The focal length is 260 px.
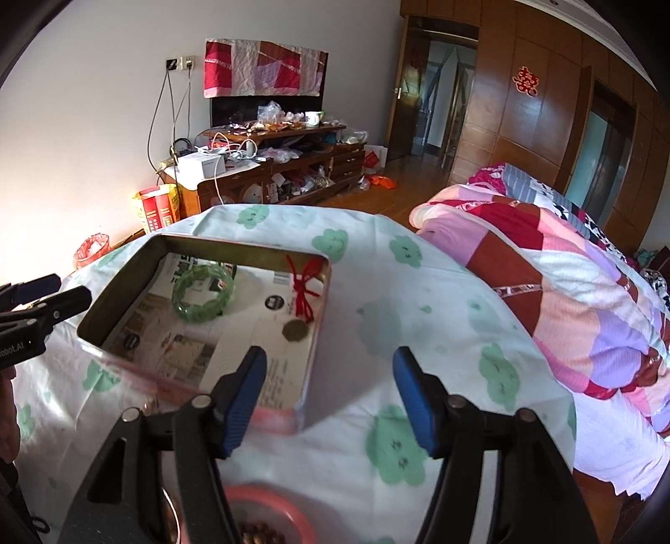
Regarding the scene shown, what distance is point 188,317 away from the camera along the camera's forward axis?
0.672ft

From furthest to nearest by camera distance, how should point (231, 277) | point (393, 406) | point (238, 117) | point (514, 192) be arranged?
point (238, 117), point (514, 192), point (231, 277), point (393, 406)

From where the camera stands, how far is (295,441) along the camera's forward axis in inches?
5.89

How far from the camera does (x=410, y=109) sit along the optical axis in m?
2.72

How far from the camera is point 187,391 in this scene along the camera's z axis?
0.12m

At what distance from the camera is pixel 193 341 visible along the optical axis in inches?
7.75

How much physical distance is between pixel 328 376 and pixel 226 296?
0.12 metres

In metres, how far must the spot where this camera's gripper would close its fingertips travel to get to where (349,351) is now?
0.09

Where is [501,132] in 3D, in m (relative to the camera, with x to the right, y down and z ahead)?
(1.832, -1.604, 1.865)

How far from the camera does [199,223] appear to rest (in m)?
0.31

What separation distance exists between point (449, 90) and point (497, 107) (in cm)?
202.3

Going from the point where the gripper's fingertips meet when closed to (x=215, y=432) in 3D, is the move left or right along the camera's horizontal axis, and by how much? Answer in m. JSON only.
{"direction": "left", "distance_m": 0.035}

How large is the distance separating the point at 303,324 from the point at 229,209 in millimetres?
226

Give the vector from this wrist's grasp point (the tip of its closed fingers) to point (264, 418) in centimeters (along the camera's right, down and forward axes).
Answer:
(-3.7, 4.0, 0.0)

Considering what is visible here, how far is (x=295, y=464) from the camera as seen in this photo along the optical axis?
13.7 cm

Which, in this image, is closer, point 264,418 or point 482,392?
point 264,418

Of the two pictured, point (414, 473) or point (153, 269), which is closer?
point (414, 473)

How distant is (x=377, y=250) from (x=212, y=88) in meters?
1.29

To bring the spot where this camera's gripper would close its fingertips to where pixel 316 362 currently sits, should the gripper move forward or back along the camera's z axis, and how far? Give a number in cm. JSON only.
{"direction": "forward", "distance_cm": 7.1}

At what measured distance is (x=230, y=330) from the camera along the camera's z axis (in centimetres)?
21.1

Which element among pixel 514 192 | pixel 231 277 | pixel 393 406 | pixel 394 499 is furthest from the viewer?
pixel 514 192

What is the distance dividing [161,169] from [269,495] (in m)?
1.51

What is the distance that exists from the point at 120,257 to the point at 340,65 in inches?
88.32

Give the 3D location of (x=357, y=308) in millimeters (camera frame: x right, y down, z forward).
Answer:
(30, 22, 245)

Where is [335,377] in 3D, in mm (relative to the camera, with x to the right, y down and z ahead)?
(7, 72, 191)

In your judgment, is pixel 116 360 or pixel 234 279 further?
pixel 234 279

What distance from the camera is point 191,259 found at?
25.5 centimetres
